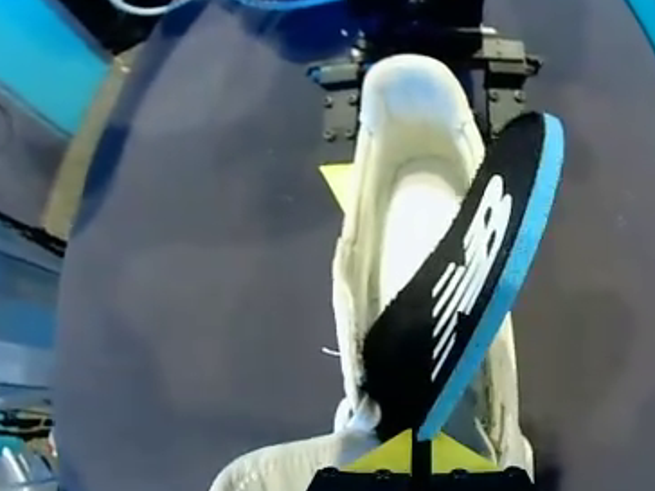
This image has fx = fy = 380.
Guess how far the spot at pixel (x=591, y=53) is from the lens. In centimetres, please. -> 25.2
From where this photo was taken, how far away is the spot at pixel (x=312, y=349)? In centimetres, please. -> 24.2
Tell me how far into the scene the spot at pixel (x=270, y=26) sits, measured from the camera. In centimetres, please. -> 38.1
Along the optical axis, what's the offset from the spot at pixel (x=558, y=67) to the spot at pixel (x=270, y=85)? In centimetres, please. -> 8.4
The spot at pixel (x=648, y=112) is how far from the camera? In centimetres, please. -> 21.8
